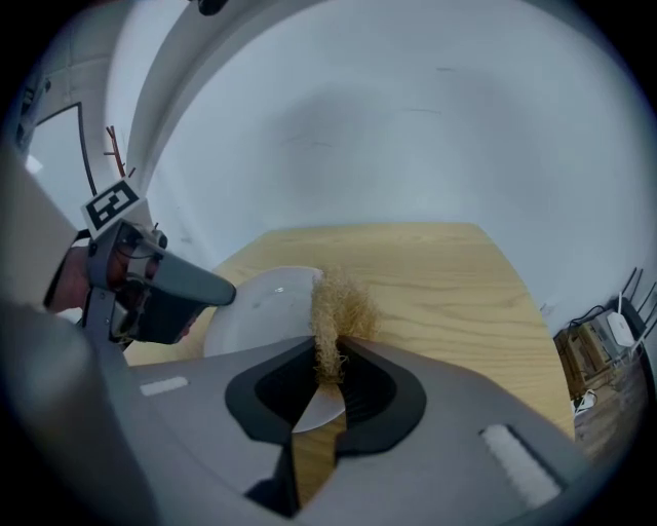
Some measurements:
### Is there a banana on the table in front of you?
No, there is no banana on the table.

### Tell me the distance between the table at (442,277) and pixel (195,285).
26.7 centimeters

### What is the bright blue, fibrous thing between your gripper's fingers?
It's tan or straw-coloured, not blue.

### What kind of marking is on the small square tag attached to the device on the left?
It has a black-and-white blocky pattern, like a fiducial marker.

